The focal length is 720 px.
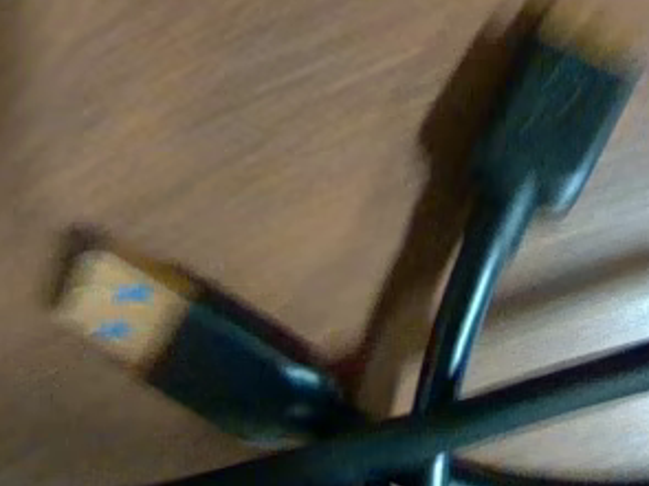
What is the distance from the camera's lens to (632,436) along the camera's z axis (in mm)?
97

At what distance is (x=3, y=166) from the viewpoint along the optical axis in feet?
0.326

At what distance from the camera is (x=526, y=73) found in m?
0.092

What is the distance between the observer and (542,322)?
0.317ft

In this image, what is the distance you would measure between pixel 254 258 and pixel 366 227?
0.016 meters

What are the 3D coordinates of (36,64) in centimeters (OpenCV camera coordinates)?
(-3.9, -2.4, 9.9)

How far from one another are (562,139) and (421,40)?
0.023 metres

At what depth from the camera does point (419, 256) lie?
9.7 cm

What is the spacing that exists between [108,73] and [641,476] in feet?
0.302

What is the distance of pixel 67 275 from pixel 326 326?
0.036 metres

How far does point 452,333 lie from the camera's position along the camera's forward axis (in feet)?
0.304

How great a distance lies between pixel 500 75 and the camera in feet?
0.316

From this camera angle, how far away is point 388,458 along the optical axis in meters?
0.089

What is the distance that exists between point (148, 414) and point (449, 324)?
0.142 ft

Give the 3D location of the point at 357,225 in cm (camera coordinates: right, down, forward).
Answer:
(0.5, -0.2, 9.8)

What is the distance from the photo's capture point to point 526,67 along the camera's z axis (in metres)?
0.092

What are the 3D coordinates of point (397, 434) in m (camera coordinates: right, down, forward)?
(0.009, 0.024, 0.090)

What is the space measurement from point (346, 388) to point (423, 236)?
0.023 metres
